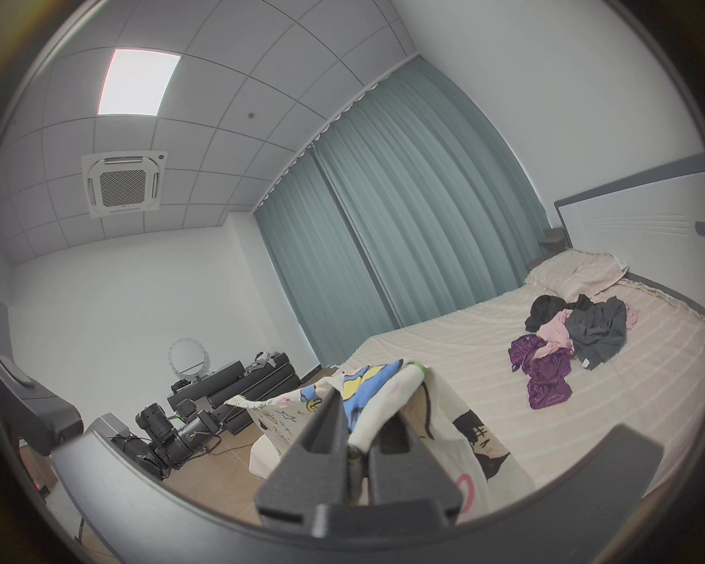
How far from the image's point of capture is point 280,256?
2852 millimetres

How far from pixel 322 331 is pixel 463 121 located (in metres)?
2.998

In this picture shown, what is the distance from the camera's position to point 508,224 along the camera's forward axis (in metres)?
1.346

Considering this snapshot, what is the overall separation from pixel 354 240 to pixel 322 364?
2004 millimetres

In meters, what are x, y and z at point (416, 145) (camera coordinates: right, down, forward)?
(0.632, -1.330, 1.545)

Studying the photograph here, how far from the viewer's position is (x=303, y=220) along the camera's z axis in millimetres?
2451

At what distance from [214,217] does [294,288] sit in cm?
178.3

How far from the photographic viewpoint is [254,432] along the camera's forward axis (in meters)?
1.621

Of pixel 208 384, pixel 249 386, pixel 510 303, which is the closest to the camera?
pixel 510 303

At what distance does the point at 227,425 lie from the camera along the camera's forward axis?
5.293 feet

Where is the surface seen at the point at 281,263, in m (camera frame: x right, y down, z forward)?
(-1.104, -0.297, 2.877)

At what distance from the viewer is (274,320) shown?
264.9cm

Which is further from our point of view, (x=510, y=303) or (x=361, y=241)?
(x=361, y=241)

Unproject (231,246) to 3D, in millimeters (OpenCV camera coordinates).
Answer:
(-1989, -598, 2799)

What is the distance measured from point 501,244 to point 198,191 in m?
3.458

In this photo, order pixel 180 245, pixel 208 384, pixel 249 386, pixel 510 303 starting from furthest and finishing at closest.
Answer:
pixel 180 245, pixel 249 386, pixel 208 384, pixel 510 303

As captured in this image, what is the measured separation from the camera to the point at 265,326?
2691 millimetres

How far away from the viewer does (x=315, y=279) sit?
2.553 meters

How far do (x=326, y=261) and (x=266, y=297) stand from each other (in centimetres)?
111.9

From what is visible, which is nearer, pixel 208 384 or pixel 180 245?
pixel 208 384

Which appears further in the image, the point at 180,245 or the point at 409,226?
the point at 180,245

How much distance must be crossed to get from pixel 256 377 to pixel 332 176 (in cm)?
267.0

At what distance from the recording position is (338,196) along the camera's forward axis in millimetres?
2118
